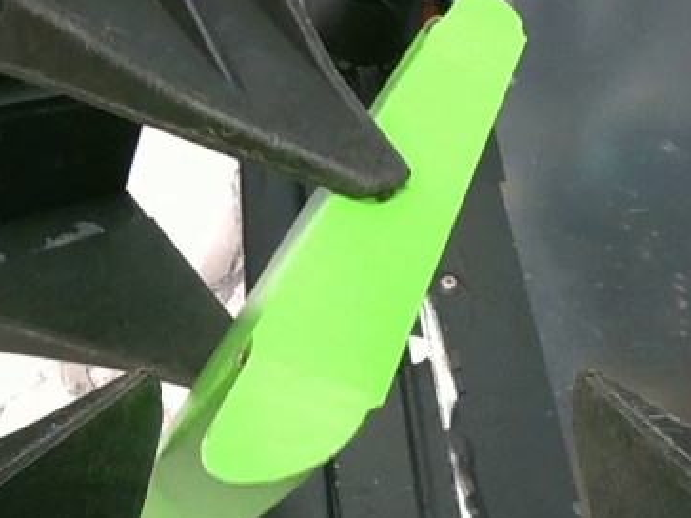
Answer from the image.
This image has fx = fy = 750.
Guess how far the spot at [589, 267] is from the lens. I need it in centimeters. 44.0 centimeters.
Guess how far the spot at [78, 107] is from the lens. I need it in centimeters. 19.6 centimeters.
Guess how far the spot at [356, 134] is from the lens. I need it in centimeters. 15.0 centimeters.
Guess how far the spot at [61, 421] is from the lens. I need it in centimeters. 11.4 centimeters.
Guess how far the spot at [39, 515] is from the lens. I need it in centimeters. 10.0 centimeters.
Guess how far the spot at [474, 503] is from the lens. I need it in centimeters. 36.3 centimeters.
